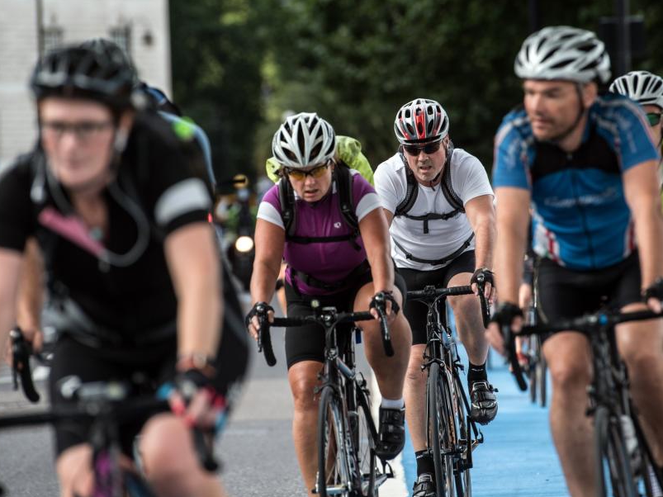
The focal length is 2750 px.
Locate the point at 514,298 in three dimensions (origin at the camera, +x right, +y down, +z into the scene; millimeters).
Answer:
(631, 172, 9450)

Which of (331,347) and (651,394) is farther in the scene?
(331,347)

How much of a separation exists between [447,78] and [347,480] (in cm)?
4747

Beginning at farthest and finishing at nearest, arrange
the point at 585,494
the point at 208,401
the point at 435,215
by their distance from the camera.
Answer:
the point at 435,215
the point at 585,494
the point at 208,401

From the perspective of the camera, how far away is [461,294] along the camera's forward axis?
14137mm

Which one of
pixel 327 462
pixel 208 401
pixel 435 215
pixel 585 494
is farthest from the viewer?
pixel 435 215

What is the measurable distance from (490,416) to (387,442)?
1.88m

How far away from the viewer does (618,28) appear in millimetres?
30451

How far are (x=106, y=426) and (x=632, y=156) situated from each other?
2.95 m

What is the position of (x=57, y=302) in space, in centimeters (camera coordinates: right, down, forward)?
(-79, 16, 797)

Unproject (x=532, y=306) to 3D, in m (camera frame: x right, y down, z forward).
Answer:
(1.70, 0.49, 23.19)

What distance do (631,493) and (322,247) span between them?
3.94m

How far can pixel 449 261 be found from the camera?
15.1 m

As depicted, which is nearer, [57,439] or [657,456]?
[57,439]

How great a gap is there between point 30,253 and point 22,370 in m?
0.42

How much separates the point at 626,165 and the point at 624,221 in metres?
0.57

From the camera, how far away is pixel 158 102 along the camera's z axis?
1246 centimetres

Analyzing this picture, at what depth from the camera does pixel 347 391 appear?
12422 mm

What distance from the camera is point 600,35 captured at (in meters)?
30.8

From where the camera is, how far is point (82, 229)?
24.5 ft

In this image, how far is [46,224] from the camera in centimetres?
754

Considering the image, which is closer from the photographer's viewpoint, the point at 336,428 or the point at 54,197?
the point at 54,197

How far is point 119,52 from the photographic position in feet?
26.9
